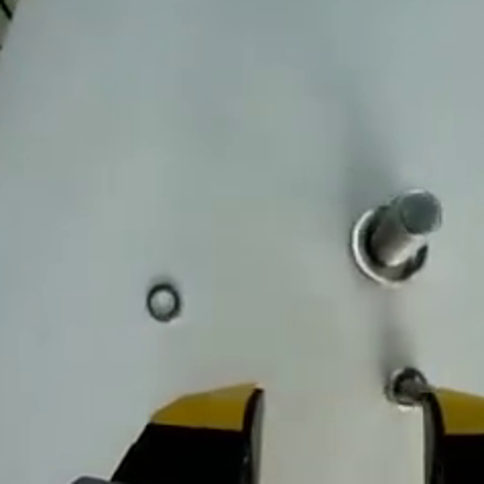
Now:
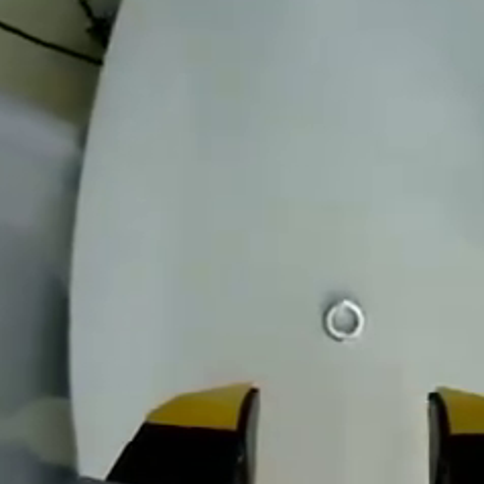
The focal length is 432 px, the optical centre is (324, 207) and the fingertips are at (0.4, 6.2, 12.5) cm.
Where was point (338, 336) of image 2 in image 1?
[158, 320]
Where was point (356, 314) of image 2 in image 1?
[175, 299]
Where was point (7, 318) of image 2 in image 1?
out of view
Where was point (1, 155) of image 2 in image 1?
out of view
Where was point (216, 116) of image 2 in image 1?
[76, 114]
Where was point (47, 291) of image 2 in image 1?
out of view
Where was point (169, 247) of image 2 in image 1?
[30, 241]
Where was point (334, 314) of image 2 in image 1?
[155, 299]
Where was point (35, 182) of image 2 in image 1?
out of view
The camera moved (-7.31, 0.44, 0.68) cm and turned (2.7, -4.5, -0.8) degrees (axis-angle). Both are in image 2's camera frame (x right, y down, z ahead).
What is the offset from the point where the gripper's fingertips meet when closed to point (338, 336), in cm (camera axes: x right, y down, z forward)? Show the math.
In image 1: (158, 320)
Lens distortion: too large to triangulate
Estimated depth: about 19.4 cm
Right of the camera: about 0.6 cm
Down from the camera: about 6.0 cm
Offset = (right, down, depth) - fingertips = (0.6, 6.0, 19.4) - (0.4, 6.2, 12.5) = (0.2, -0.2, 6.9) cm
Between the fingers? no
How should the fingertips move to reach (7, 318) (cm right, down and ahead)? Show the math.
In image 1: out of view, so can't triangulate
Estimated depth: about 18.7 cm
Right of the camera: about -17.7 cm
Down from the camera: about 6.2 cm
Offset = (right, down, depth) - fingertips = (-17.7, 6.2, 18.7) - (0.4, 6.2, 12.5) = (-18.1, 0.0, 6.2) cm
Between the fingers? no
